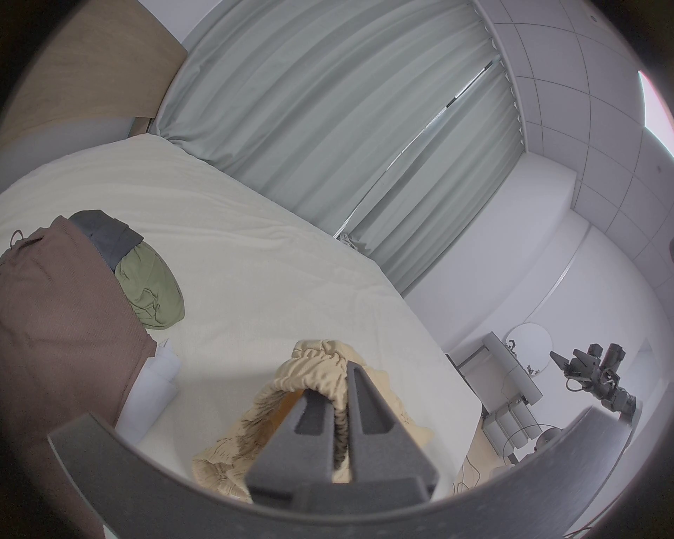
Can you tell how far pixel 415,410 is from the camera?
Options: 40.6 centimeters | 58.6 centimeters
40.6 centimeters
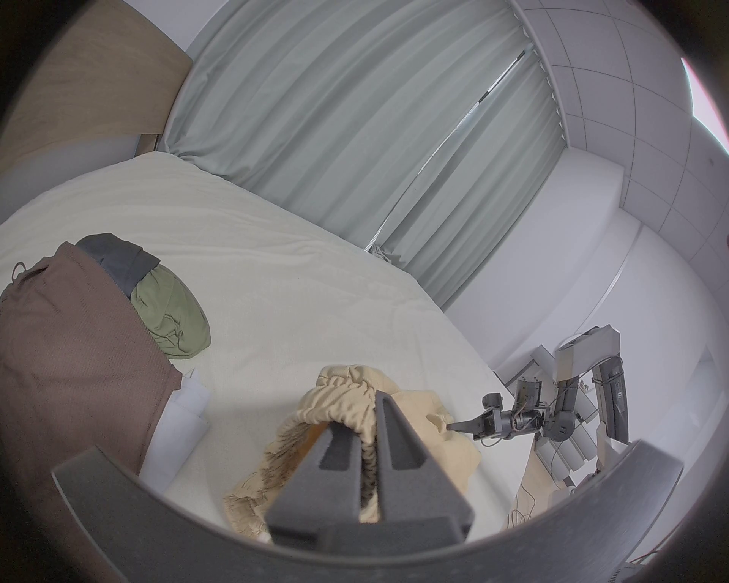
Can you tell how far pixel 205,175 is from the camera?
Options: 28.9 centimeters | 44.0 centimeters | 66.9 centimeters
66.9 centimeters
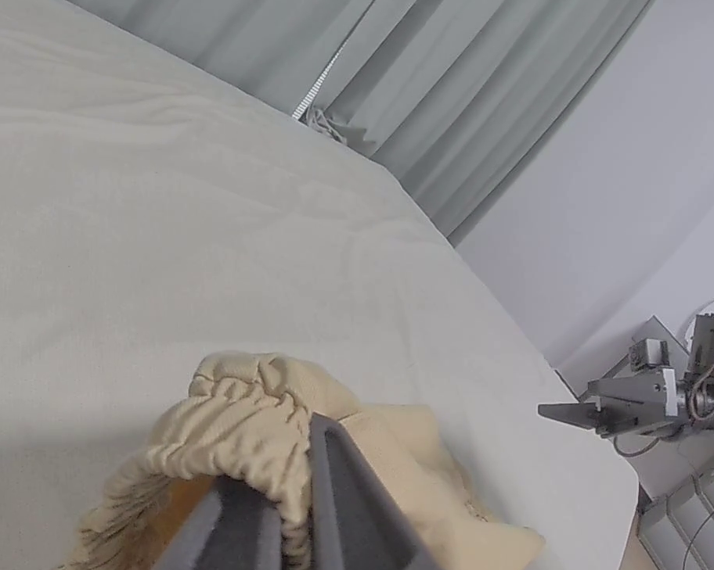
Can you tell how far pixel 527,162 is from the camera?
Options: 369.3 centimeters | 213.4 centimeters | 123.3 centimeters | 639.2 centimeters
213.4 centimeters
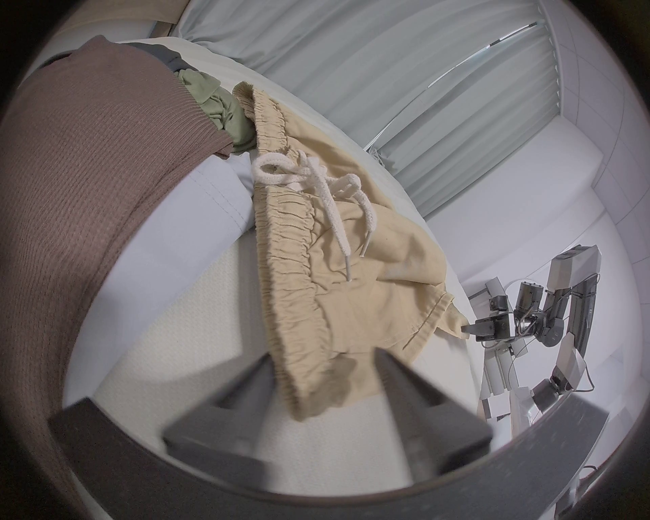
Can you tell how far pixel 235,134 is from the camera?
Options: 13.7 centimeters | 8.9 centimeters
13.7 centimeters
